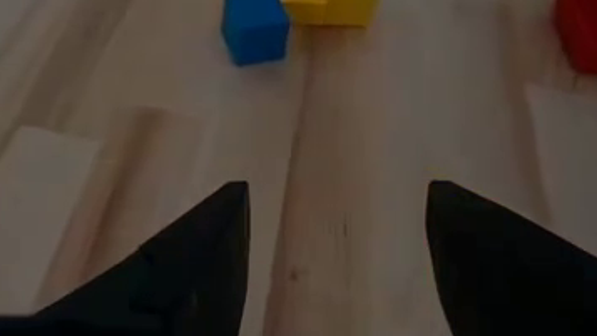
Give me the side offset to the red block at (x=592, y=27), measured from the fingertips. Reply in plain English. It's 18 cm right.
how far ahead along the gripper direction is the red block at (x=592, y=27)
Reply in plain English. Still 25 cm.
